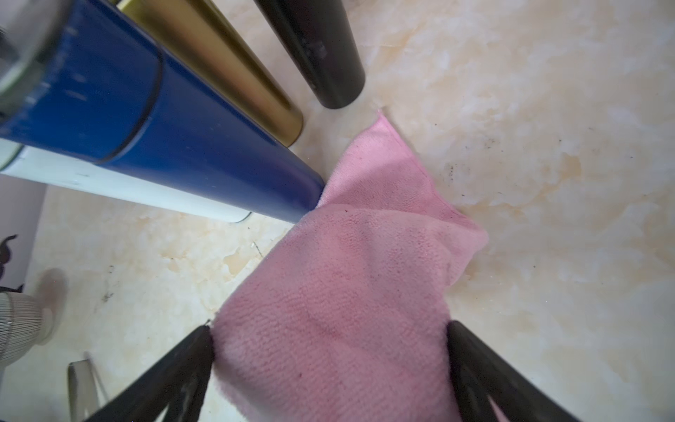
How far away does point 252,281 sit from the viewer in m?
0.102

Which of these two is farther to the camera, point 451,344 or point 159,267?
point 159,267

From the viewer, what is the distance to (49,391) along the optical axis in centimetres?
38.8

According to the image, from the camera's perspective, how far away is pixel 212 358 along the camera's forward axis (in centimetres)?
8.9

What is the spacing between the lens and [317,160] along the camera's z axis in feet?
0.952

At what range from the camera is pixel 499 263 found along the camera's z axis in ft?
0.669

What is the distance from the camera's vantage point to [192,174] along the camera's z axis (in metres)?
0.134

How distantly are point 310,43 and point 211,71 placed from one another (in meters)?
0.085

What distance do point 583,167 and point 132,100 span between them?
31.0cm

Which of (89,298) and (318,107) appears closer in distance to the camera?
(318,107)

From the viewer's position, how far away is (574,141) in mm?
203

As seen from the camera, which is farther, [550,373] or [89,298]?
[89,298]

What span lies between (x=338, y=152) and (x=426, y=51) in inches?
5.70

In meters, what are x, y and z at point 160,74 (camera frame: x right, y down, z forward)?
(-0.073, -0.052, 0.102)

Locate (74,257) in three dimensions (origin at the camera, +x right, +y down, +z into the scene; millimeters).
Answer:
(-473, 95, 439)

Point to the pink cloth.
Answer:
(347,255)

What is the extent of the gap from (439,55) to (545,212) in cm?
18.3

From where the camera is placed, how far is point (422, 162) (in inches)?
9.65
